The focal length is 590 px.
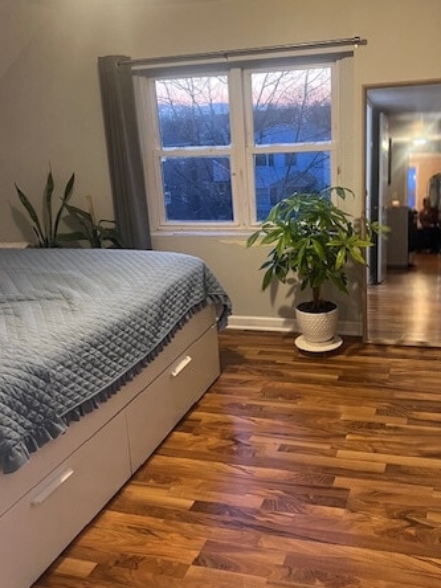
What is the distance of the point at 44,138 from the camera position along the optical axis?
4.29 meters

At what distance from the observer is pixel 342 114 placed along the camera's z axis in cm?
371

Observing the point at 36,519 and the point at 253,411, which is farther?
the point at 253,411

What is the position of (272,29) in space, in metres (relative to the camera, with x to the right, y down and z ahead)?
(0.32, -1.65, 3.63)

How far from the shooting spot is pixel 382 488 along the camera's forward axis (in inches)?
92.8

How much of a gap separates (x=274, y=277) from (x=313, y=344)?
2.01 feet

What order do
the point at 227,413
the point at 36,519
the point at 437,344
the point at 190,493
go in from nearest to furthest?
the point at 36,519, the point at 190,493, the point at 227,413, the point at 437,344

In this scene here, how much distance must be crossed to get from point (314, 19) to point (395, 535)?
2912mm

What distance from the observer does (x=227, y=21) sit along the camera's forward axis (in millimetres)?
3703

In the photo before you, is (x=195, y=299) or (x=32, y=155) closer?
(x=195, y=299)

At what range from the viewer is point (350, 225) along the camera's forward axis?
3.66 meters

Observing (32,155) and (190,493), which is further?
(32,155)

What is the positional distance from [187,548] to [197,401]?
1.12 meters

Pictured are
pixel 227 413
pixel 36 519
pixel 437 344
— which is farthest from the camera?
pixel 437 344

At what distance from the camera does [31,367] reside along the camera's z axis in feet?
6.46

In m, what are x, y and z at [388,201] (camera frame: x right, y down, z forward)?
(1.08, -0.59, 3.73)

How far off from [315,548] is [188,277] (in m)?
1.48

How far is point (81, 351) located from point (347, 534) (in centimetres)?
115

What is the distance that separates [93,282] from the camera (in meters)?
2.82

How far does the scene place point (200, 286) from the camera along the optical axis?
10.4 ft

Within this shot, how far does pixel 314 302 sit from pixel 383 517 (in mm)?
1734

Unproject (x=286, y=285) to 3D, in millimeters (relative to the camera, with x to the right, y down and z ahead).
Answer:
(459, -61, 4086)

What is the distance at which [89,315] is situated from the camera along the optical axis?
240cm
